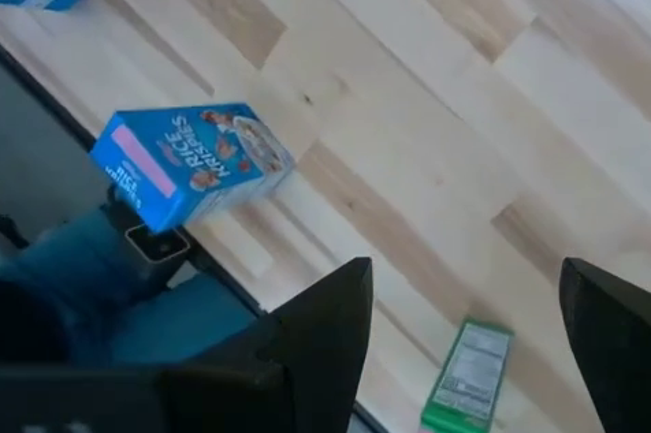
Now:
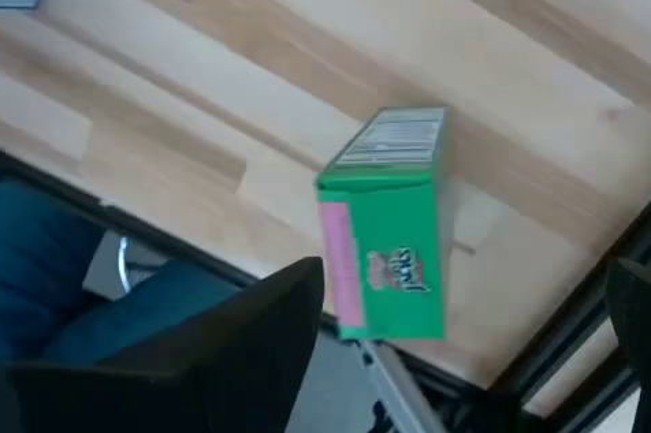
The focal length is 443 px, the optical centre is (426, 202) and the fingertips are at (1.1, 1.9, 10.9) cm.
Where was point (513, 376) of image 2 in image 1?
out of view
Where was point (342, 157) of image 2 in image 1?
[437, 393]
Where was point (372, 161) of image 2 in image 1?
[454, 406]
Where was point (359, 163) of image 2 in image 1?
[446, 405]
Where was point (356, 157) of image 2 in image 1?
[445, 396]
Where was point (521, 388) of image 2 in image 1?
out of view
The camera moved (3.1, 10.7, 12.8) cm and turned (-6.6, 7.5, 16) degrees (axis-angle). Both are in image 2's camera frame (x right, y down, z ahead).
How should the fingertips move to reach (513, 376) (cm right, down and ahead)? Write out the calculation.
In image 1: out of view, so can't triangulate
Estimated depth ≈ 33.4 cm
Right of the camera = (x − centre x) × depth / focal length = (513 − 426) × 33.4 / 443 = 6.6 cm
Down from the camera = (y − centre y) × depth / focal length = (376 − 202) × 33.4 / 443 = 13.1 cm
Offset = (right, down, depth) − fingertips = (6.6, 13.1, 33.4) − (1.1, 1.9, 10.9) = (5.5, 11.2, 22.5) cm
Would the fingertips close on that exact spot? no
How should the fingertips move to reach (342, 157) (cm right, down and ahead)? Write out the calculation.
In image 1: (437, 393)
Lens distortion: small
Without the rotation = (437, 393) rotated by (6.6, -7.5, -16) degrees = (424, 333)
Shift in y = 333 − 157 = 176 px
Pixels from centre = 333 − 202 = 131 px
Depth = (focal length × move down − pixels from centre × move ahead) / shift = (443 × 10.7 − 131 × 12.8) / 176 = (4740.1 − 1676.8) / 176 = 3063.3 / 176 = 17.4 cm
Right of the camera = (x − centre x) × depth / focal length = (342 − 426) × 17.4 / 443 = -3.3 cm
Down from the camera = (y − centre y) × depth / focal length = (157 − 202) × 17.4 / 443 = -1.8 cm
Offset = (right, down, depth) − fingertips = (-3.3, -1.8, 17.4) − (1.1, 1.9, 10.9) = (-4.4, -3.7, 6.5) cm
Would the fingertips close on that exact spot? no
